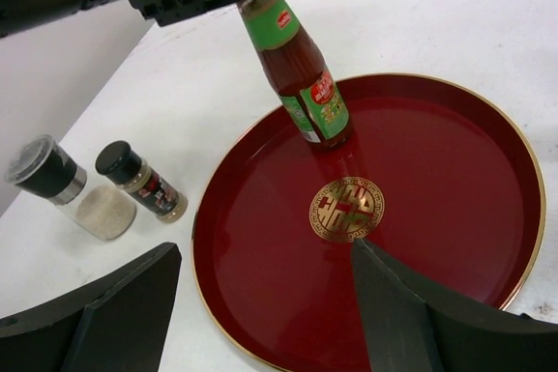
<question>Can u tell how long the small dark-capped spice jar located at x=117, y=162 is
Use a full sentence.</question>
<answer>The real-world length of the small dark-capped spice jar located at x=117, y=162 comes to approximately 10.9 centimetres.</answer>
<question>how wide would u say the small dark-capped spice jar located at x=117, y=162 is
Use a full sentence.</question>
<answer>A gripper closing on the small dark-capped spice jar located at x=117, y=162 needs an opening of about 3.5 centimetres.</answer>
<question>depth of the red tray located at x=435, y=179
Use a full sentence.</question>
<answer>The depth of the red tray located at x=435, y=179 is 33.0 centimetres.</answer>
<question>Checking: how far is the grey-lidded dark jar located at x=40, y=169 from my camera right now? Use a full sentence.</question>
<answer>In camera coordinates, the grey-lidded dark jar located at x=40, y=169 has a depth of 37.0 centimetres.</answer>
